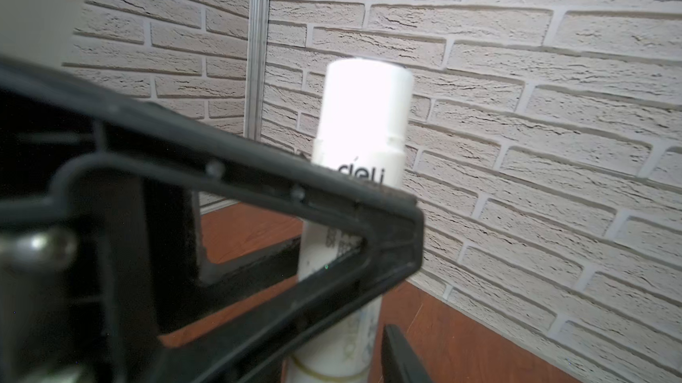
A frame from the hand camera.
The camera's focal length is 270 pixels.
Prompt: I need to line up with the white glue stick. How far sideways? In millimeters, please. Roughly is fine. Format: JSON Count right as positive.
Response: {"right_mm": 8}

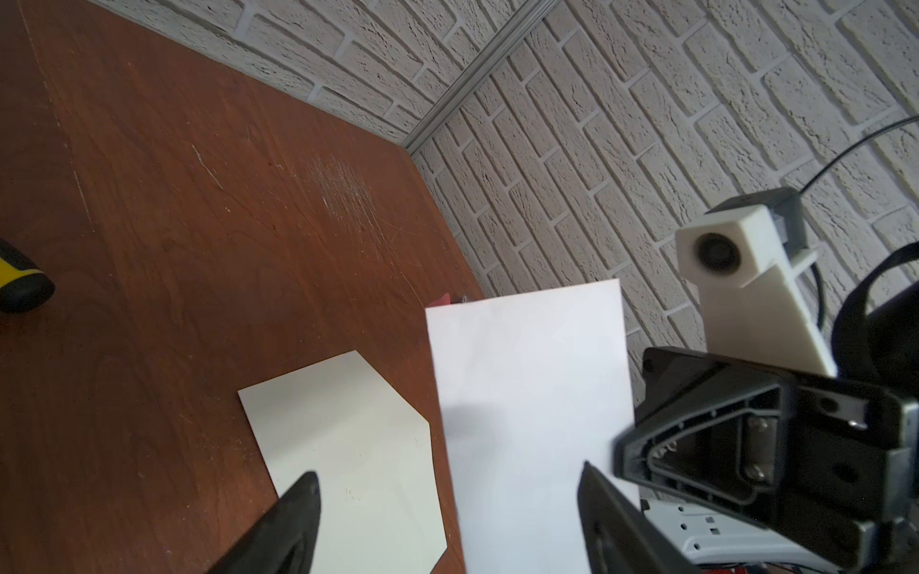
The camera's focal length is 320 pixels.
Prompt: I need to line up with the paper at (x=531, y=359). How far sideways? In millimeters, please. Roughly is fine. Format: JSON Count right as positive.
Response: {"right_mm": 33}

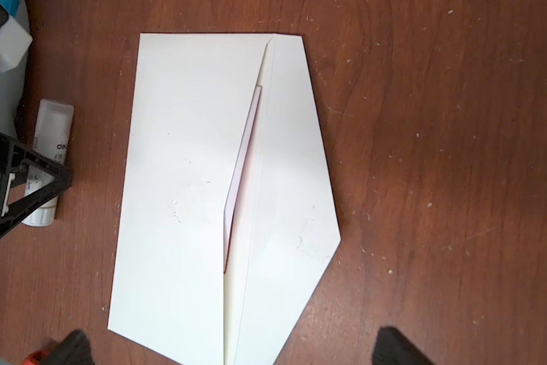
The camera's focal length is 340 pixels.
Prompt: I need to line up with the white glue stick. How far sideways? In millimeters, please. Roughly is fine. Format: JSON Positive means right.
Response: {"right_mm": -142}

